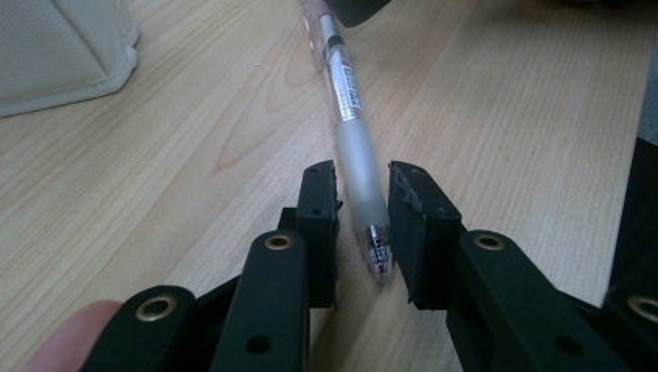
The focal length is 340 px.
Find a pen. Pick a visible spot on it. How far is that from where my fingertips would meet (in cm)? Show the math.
Where the fingertips would meet: at (359, 192), depth ≈ 11.2 cm
Pen: at (368, 210), depth ≈ 9.7 cm
Ahead = object depth - fingertip depth = 9.7 - 11.2 = -1.5 cm
Right of the fingertips ≈ 0.1 cm
Down from the fingertips ≈ 0.5 cm
Total distance = √(ahead² + right² + down²) = √((-1.5)² + 0.1² + 0.5²) = 1.6 cm
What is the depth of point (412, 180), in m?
0.083
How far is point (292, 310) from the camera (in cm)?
5.3
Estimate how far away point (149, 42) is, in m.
0.152
